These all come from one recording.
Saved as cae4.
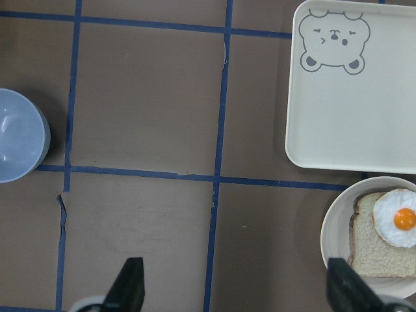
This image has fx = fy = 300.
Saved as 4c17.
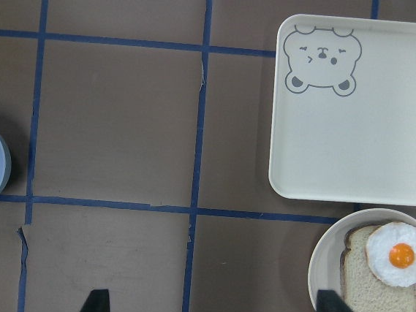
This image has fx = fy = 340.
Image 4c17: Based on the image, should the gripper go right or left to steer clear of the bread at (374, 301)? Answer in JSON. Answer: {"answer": "left"}
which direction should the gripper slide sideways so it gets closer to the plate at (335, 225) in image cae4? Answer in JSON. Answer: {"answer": "right"}
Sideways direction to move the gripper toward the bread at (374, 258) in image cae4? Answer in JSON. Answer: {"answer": "right"}
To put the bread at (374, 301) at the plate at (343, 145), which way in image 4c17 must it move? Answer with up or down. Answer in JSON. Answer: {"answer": "up"}
